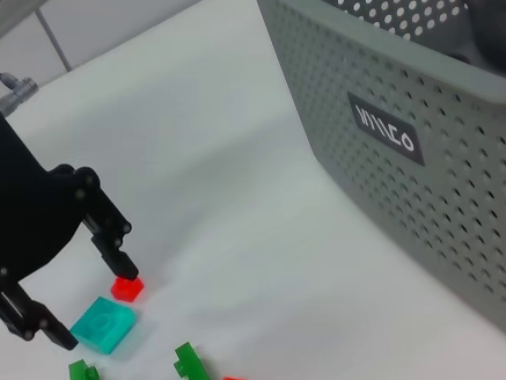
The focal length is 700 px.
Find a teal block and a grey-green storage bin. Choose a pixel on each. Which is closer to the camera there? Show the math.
Teal block: at (105, 323), depth ~ 43.2 cm
Grey-green storage bin: at (430, 137), depth ~ 28.2 cm
Depths: 28.2 < 43.2
Closer: grey-green storage bin
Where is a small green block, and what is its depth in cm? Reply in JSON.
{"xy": [190, 368], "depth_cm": 37.4}
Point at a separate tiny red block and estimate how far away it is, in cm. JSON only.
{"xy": [125, 291], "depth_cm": 44.9}
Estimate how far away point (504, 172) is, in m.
0.249
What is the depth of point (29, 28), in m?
0.775
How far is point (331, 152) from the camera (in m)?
0.421
